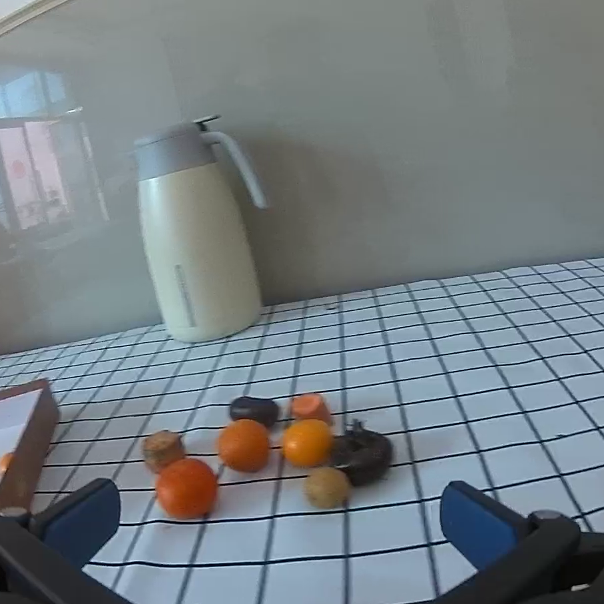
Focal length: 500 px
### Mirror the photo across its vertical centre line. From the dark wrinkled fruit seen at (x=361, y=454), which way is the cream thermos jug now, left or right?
right

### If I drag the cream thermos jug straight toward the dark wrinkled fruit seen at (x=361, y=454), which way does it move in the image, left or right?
right

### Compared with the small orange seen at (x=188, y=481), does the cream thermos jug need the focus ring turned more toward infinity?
yes

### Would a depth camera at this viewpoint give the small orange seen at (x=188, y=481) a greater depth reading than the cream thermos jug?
no

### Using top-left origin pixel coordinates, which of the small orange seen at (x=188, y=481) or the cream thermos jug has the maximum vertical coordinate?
the small orange

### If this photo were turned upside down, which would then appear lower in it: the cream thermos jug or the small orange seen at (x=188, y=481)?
the cream thermos jug

